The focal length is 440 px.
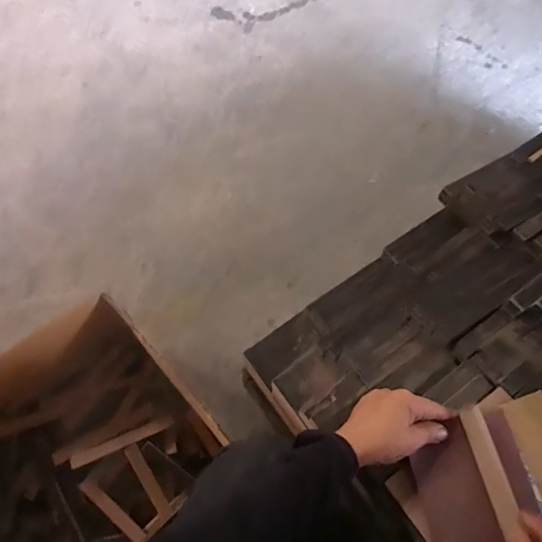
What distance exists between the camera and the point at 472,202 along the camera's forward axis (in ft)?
2.444

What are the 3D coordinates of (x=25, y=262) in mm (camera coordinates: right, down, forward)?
(-633, -23, 1144)

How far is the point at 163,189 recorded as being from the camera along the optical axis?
1256 millimetres

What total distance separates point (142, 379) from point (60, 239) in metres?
0.538

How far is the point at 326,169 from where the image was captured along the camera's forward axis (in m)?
1.305

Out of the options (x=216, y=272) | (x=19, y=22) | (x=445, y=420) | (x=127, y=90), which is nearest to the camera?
(x=445, y=420)

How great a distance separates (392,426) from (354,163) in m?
1.007

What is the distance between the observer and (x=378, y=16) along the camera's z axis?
5.356ft

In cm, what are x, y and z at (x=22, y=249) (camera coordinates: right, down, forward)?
(-65.0, -5.7, 115.9)

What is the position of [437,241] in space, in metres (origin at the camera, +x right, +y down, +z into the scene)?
(0.292, -0.052, 0.777)

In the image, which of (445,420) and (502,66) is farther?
(502,66)

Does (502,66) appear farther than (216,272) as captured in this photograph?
Yes

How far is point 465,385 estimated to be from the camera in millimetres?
521

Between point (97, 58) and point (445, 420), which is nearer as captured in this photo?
point (445, 420)

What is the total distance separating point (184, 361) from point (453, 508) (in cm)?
70.5

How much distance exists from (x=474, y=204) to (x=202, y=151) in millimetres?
821

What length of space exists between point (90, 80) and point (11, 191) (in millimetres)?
489

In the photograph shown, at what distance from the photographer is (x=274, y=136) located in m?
1.372

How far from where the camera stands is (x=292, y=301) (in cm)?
110.6

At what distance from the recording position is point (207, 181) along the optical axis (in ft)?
4.144

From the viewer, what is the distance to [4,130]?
136.1cm

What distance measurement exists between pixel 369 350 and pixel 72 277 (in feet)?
2.754

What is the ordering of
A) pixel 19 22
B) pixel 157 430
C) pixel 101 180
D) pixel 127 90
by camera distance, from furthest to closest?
pixel 19 22, pixel 127 90, pixel 101 180, pixel 157 430
